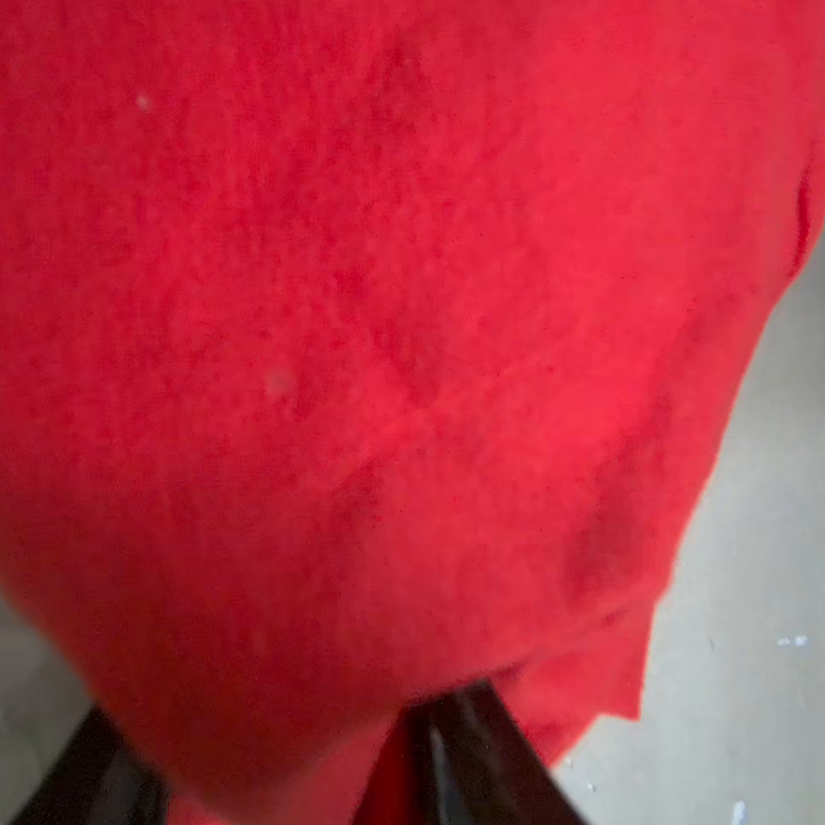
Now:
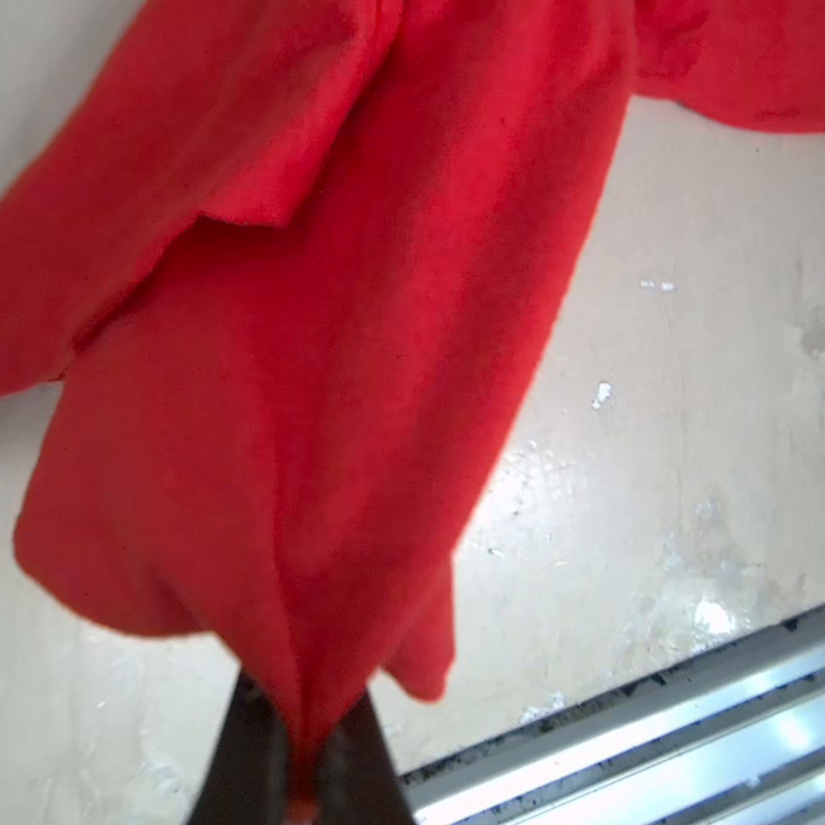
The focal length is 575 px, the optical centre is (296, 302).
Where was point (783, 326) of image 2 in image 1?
out of view
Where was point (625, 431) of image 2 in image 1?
out of view
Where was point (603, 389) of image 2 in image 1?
[738, 812]
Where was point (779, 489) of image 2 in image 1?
out of view
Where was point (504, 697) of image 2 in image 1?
out of view
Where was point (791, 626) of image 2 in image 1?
out of view
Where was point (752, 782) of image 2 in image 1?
out of view
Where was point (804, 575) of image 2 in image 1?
out of view
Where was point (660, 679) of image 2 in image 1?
out of view
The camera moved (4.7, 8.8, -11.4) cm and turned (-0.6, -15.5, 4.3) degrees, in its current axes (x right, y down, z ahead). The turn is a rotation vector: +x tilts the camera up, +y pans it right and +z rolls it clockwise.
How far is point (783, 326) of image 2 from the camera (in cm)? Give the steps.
Same point in image 1: out of view, so can't triangulate
Depth ≈ 24.9 cm
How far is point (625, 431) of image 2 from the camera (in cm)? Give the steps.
Same point in image 1: out of view, so can't triangulate
Depth ≈ 23.7 cm
